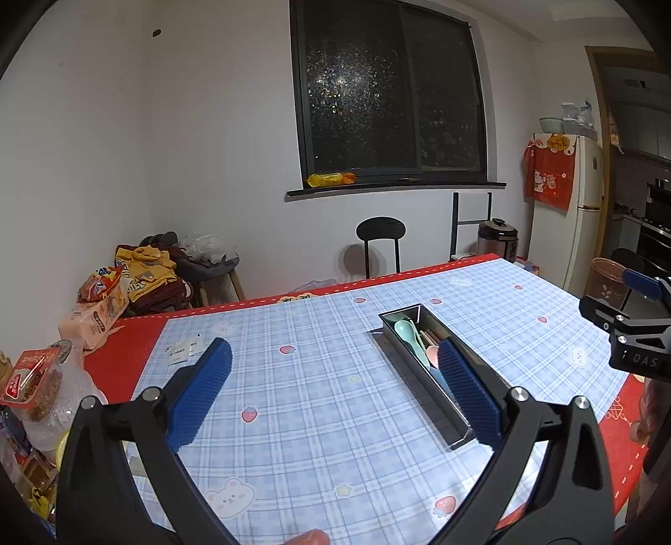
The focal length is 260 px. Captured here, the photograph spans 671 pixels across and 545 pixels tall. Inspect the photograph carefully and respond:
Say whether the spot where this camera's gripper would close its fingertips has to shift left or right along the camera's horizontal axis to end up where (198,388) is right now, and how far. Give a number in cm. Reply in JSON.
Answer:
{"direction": "left", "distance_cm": 4.9}

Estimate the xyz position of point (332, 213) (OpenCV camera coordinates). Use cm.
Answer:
(-1.5, -29.6, 136.4)

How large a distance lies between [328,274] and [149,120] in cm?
135.7

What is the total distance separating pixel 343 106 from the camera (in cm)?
127.2

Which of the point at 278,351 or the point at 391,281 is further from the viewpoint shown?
the point at 391,281

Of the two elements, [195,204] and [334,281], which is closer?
[195,204]

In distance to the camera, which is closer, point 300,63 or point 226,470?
point 226,470

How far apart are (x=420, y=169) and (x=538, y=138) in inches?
41.83

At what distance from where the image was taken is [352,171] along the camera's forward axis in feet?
4.66

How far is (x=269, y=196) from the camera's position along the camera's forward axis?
1.25 metres

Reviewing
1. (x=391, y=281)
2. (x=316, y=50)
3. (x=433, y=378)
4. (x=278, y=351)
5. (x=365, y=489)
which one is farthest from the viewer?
(x=316, y=50)

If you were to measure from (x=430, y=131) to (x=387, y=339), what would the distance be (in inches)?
60.27

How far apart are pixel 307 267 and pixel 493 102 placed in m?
1.79

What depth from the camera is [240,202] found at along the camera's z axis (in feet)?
4.01

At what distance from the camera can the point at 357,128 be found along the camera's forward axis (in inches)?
52.71

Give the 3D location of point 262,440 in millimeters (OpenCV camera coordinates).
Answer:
(-98, 230, 281)

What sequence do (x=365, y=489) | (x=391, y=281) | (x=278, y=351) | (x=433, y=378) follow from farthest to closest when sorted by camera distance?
(x=391, y=281) > (x=278, y=351) > (x=433, y=378) > (x=365, y=489)

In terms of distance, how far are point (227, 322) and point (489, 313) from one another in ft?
1.96

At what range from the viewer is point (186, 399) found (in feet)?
0.22

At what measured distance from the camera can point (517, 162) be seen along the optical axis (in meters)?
1.55

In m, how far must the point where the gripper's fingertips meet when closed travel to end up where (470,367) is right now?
0.07

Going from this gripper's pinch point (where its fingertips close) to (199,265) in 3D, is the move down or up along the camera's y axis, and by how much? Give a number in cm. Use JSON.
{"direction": "up", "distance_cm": 4.9}

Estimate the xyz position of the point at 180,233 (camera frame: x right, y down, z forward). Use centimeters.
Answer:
(-81.3, -18.7, 117.4)

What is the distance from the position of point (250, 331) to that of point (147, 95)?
137.6cm

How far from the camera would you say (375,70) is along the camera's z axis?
1222 mm

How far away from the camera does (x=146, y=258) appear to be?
81.2 cm

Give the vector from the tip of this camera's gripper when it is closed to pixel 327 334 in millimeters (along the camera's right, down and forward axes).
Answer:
(-16, 95, 373)
